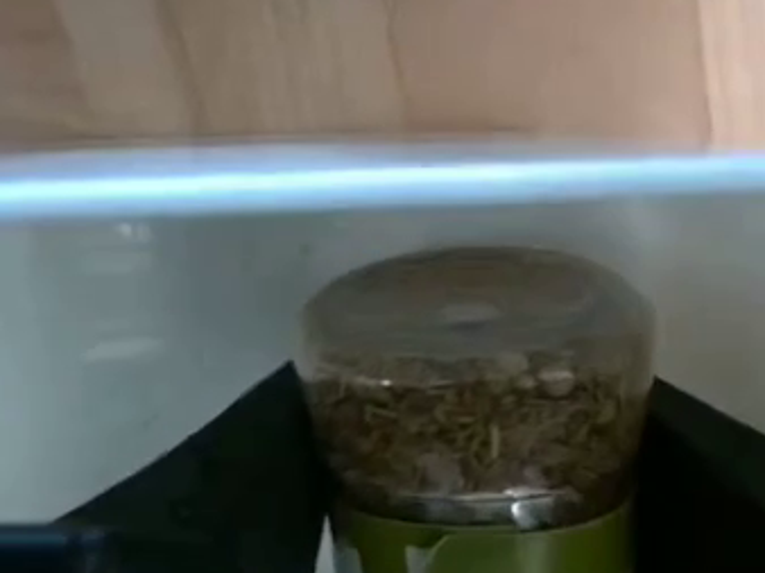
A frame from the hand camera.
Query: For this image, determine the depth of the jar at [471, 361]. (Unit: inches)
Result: 2.9
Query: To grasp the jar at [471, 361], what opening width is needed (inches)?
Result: 1.5
